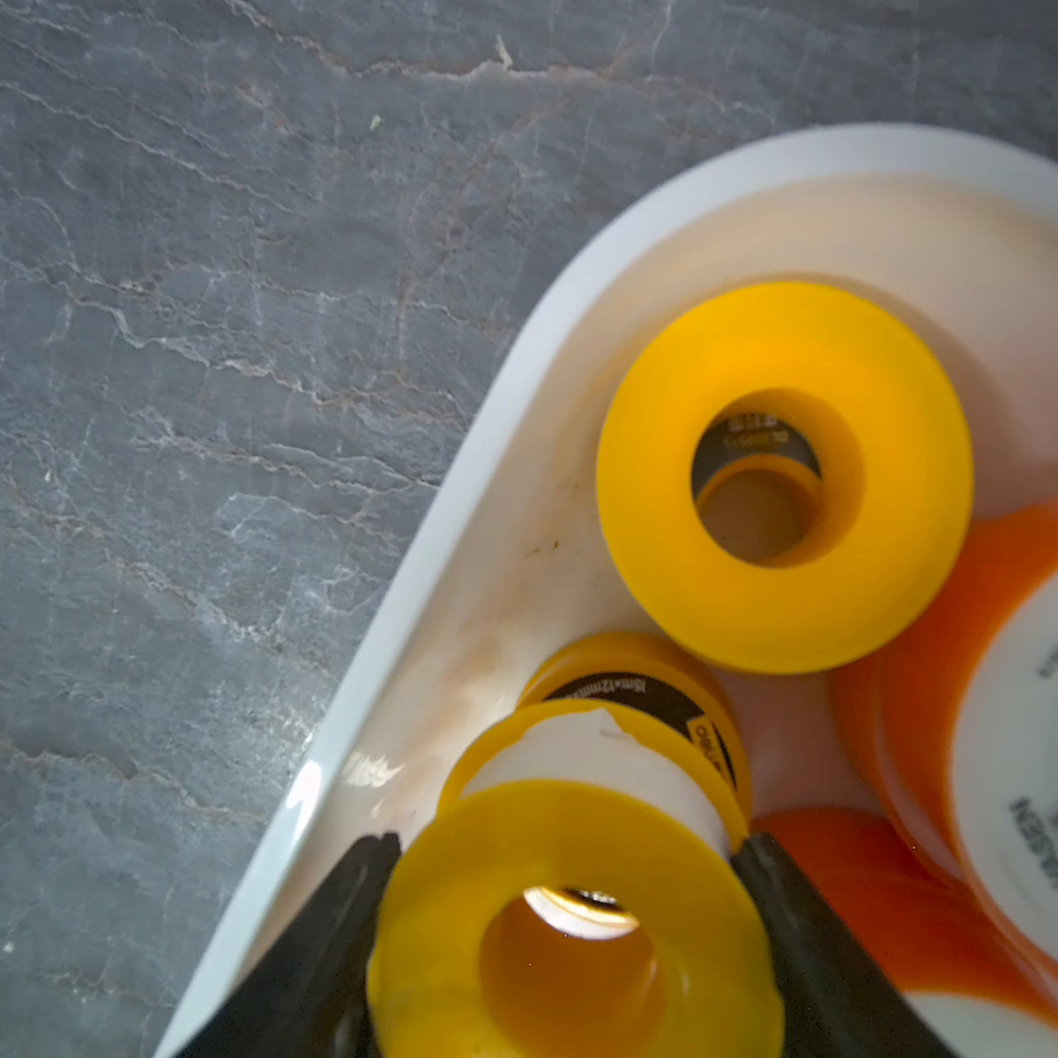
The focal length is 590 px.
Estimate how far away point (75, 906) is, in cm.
16.6
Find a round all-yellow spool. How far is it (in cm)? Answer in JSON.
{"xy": [784, 391], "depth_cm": 9.5}
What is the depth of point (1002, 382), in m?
0.094
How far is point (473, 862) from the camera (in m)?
0.079
